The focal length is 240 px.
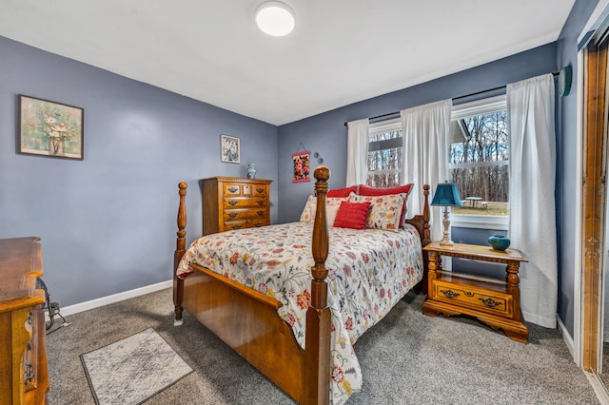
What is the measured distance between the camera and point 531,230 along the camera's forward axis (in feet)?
6.93

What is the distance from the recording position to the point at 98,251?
2.50 meters

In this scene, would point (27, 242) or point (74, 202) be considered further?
point (74, 202)

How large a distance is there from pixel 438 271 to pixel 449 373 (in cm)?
96

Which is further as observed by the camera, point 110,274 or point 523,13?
point 110,274

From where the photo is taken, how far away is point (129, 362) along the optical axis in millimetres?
1619

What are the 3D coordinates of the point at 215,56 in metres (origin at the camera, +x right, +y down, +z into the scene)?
(-0.85, -1.40, 2.34)

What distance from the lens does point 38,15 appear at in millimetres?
1812

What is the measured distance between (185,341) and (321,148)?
304 centimetres

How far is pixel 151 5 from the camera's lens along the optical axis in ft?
5.61

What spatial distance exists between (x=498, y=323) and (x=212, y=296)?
217cm

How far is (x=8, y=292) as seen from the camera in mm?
610

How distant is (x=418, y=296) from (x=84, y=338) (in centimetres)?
306

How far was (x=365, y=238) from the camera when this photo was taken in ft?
6.55

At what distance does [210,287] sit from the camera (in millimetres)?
1735

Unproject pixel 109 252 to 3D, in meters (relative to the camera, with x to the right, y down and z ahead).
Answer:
(-2.06, 0.53, 2.57)

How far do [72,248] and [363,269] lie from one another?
8.98 feet

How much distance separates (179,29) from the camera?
196 centimetres

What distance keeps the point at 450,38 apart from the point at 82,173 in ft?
12.0

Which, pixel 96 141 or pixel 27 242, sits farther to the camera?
pixel 96 141

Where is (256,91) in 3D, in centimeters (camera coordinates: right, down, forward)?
(-61, -141, 310)

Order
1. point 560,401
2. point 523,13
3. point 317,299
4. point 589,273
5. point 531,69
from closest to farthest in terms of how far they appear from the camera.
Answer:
point 317,299
point 560,401
point 589,273
point 523,13
point 531,69

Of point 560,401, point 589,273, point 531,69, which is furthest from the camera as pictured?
point 531,69
